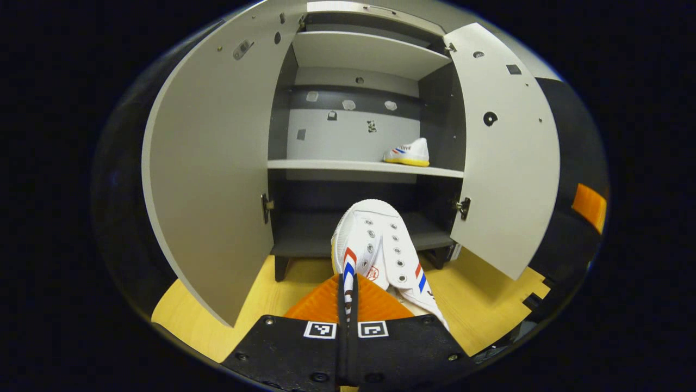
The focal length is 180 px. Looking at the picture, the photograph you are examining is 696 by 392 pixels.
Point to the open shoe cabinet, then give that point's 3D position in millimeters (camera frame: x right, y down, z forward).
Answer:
(304, 239), at (-100, 113, 383)

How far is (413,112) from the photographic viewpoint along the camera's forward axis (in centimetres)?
58.1

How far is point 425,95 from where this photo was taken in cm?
51.1

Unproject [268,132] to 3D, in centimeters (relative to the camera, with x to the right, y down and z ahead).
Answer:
(-15.7, -14.6, 29.9)

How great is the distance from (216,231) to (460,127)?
22.05 inches

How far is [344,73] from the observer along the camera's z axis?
0.493 m

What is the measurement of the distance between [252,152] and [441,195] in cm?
49.2

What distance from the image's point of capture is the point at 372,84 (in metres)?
0.521

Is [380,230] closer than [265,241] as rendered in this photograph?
Yes

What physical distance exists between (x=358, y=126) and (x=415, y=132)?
0.234 meters

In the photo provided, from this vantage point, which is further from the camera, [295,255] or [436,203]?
[436,203]

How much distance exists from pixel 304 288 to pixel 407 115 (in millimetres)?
737

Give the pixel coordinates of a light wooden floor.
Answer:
(479, 299)

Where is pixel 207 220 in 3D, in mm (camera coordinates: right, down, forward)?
(-141, 27, 132)

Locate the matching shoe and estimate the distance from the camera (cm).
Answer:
[408, 154], 37.8 cm

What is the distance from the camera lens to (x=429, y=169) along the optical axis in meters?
0.341

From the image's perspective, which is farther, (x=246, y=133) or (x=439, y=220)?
(x=439, y=220)

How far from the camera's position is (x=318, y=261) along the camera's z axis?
0.478 m

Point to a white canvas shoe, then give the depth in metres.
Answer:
(380, 245), 0.180 metres

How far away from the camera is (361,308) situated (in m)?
0.087

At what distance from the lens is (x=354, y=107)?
0.544m
